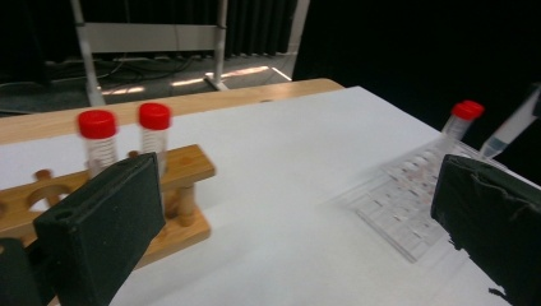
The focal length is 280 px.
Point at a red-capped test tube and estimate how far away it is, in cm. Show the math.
Location: (155, 112)
Endpoints: (142, 139), (166, 139)
Span in the image = 166 - 142 = 24 px
Real span ~ 1.5 cm
Depth = focal length * real span / span in the image = 280 * 1.5 / 24 = 17.5 cm
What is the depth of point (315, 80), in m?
0.696
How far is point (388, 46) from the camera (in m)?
1.269
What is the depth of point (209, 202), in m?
0.296
